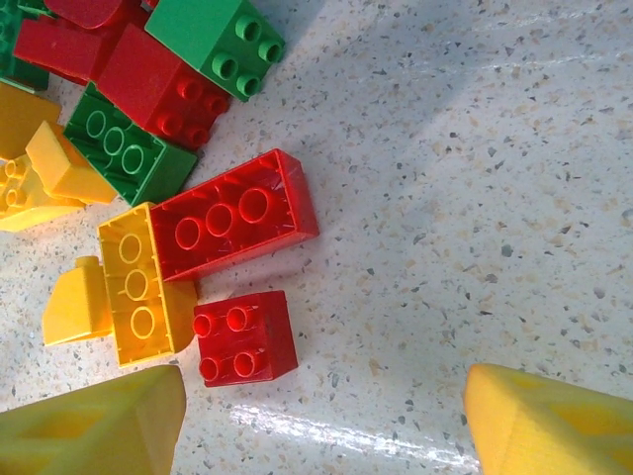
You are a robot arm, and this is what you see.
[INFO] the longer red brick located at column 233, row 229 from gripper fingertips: 72 mm
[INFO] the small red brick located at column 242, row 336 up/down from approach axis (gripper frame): down: 23 mm
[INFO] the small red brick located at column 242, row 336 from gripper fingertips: 58 mm
